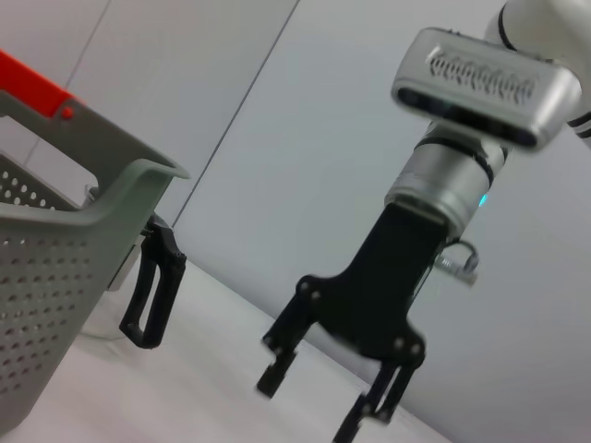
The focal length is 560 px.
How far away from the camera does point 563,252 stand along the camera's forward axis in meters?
0.81

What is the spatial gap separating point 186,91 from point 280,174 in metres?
0.22

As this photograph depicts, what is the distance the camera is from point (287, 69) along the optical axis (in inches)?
35.55

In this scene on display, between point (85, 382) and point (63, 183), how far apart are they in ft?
0.97

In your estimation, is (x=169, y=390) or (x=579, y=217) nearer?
(x=169, y=390)

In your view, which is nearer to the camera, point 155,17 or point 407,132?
point 155,17

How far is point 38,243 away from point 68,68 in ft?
1.17

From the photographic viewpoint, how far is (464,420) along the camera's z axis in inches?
33.59

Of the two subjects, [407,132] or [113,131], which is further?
[407,132]

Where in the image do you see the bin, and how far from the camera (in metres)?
(56, 268), 0.282 metres

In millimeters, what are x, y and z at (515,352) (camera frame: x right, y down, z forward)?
(331, 186, 831)

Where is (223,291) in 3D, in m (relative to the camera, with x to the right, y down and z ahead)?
(-0.106, 0.105, 0.896)

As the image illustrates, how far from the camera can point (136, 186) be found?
28.8 cm

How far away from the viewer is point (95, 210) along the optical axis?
10.83 inches

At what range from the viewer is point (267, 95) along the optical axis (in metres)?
0.91

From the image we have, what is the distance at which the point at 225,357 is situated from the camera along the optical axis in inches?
25.41

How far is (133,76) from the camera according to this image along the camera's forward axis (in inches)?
25.53

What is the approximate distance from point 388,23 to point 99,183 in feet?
2.04

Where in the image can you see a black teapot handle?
[152, 295]
